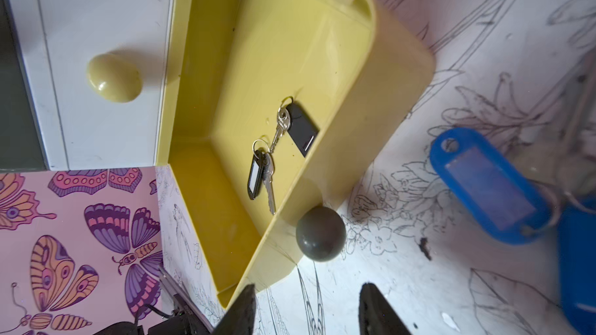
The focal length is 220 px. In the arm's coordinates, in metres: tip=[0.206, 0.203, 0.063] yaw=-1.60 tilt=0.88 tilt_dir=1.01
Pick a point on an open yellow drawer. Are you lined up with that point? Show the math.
Open yellow drawer: at (357, 125)
Spot straight below the gripper: (379, 257)
Offset right in the picture ≈ 0.011 m (measured parallel to the ground, though from here the point appears left of the landing spot)
Offset up in the picture ≈ 0.068 m
Picture right, in the arm's axes = (cos(yaw), sin(yaw)) = (cos(-1.60), sin(-1.60)) = (-0.029, -1.000)
Picture up, in the arm's axes = (-sin(yaw), cos(yaw)) = (1.000, -0.029)
Move = offset right × picture right + offset up × picture up = 0.011 × (-0.029, -1.000) + 0.068 × (1.000, -0.029) = (0.068, -0.013) m
Target = tip + move = (0.206, 0.203) + (0.068, -0.013) = (0.274, 0.190) m
Length of the move = √(0.068² + (-0.013)²) = 0.069 m
Lined up (within 0.02 m)? 0.069 ≥ 0.02, so no
